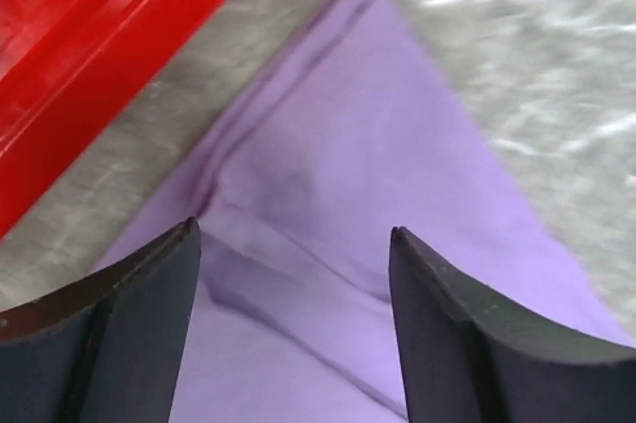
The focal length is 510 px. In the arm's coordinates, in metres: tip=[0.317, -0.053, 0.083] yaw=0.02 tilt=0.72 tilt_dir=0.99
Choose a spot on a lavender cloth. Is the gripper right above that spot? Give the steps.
Lavender cloth: at (349, 142)
Where the gripper would land: (226, 173)
Gap right in the picture: about 0.055 m
Gap up in the picture: about 0.008 m
Picture right, in the arm's axes = (cos(yaw), sin(yaw)) = (cos(0.02), sin(0.02)) = (1.000, 0.020)
Picture up, in the arm's axes = (-sin(yaw), cos(yaw)) = (-0.020, 1.000)
Move = gap right * picture right + gap up * picture up = 0.055 * (1.000, 0.020) + 0.008 * (-0.020, 1.000) = (0.055, 0.009) m
Goal = tip + move = (0.317, -0.053) + (0.055, 0.009) = (0.372, -0.044) m
Length of the move = sqrt(0.055^2 + 0.009^2) = 0.056 m
Lined up (within 0.02 m)? 0.056 >= 0.02, so no
